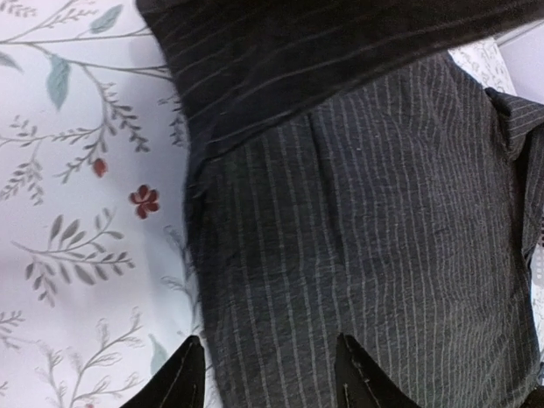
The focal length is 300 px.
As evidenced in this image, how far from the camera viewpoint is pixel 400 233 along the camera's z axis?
21.6 centimetres

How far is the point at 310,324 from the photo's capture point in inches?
6.81

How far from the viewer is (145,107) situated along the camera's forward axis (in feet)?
0.51

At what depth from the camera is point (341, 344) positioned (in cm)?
8.9

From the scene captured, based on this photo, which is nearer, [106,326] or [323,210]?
[106,326]

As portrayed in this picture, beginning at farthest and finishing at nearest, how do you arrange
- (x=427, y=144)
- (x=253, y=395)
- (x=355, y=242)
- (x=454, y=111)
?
(x=454, y=111) > (x=427, y=144) > (x=355, y=242) > (x=253, y=395)

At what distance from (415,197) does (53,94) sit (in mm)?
269

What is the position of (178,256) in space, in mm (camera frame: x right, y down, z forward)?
(-50, 28, 151)

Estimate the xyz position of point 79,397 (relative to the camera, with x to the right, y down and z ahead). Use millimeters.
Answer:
(-103, 105, 113)

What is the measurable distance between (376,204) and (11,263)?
0.23 metres

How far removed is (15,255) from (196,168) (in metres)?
0.11

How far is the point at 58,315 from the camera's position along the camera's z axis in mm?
118

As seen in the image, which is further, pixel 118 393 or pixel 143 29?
pixel 143 29

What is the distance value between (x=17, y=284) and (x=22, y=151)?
7.0cm

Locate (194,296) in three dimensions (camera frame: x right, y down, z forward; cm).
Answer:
(-4.1, 5.0, 15.2)

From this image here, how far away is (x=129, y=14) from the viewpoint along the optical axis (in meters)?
0.15

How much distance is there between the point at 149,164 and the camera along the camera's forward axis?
15.2 centimetres

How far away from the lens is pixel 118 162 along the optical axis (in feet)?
0.47

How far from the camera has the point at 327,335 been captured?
0.577 ft

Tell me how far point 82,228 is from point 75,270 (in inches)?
0.87

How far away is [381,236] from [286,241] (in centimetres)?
7.8

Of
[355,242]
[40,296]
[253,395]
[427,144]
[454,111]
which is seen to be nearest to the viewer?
[40,296]

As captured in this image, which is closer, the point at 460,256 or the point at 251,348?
the point at 251,348
